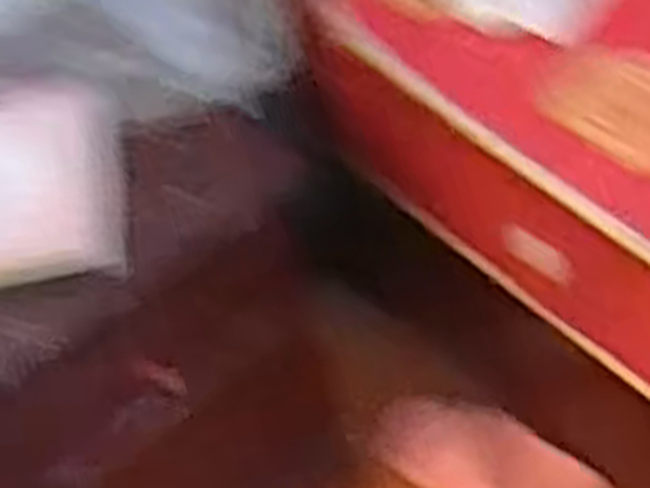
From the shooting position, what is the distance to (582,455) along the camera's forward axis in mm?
1332

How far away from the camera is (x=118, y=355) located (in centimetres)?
102.0

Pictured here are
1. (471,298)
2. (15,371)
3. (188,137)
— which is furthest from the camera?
(471,298)

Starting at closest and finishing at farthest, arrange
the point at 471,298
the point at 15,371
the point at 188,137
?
the point at 15,371 < the point at 188,137 < the point at 471,298

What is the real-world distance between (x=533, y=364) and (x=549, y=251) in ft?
0.72

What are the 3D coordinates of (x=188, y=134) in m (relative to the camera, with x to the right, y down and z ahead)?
(-0.118, -0.097, 1.151)

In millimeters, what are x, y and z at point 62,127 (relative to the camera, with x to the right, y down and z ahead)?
(-218, -97, 1113)

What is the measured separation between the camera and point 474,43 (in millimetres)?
1180

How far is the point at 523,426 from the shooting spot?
1.34 meters

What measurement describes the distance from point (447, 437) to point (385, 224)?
0.892 ft

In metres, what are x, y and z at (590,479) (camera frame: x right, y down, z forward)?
(0.293, 0.261, 1.343)

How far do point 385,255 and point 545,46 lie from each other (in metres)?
0.27

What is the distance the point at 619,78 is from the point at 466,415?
43.5 cm

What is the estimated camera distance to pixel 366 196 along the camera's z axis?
1.23 m

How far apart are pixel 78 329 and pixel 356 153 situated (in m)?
0.33

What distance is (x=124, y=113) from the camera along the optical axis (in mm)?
1150

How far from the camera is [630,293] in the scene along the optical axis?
1108 mm

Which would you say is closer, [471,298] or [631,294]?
[631,294]

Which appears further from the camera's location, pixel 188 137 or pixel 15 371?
pixel 188 137

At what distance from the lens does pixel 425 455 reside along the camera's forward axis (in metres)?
1.36

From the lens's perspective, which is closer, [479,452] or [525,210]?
[525,210]

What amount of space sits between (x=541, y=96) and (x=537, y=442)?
418 mm

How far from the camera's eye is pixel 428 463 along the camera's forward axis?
53.75 inches
